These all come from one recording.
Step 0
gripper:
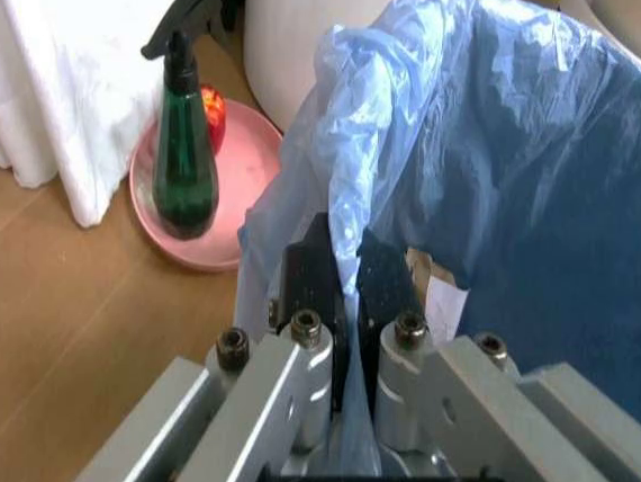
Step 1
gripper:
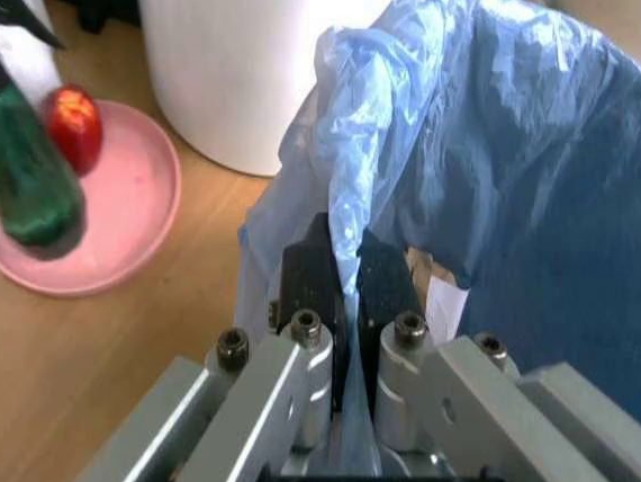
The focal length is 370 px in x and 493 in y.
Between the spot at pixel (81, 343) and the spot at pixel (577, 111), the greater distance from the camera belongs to the spot at pixel (81, 343).
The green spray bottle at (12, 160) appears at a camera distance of 0.306 meters.
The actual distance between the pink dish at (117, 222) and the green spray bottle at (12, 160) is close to 0.121 meters.
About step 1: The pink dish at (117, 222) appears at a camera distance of 0.416 meters.
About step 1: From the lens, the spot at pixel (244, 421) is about 0.067 meters away.
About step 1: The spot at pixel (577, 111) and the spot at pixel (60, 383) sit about 0.443 meters from each other.
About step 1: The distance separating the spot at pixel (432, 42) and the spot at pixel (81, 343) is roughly 0.391 meters.
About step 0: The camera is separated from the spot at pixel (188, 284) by 0.427 meters.
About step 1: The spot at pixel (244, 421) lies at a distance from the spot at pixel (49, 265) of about 0.413 meters.
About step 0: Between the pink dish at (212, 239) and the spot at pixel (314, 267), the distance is 0.366 meters.
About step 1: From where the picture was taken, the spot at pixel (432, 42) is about 0.139 meters away.
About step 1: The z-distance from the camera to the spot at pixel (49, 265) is 0.375 meters.
